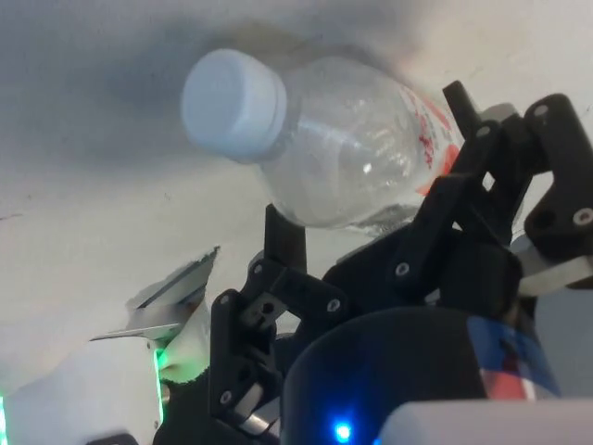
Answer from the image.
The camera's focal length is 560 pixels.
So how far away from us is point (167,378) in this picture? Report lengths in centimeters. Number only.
62.5
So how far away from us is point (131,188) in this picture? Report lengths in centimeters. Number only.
28.5
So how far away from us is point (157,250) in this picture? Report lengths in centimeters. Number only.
38.3
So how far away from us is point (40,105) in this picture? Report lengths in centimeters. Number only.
20.4
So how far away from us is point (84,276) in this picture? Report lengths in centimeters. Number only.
39.3
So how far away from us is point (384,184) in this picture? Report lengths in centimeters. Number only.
20.7
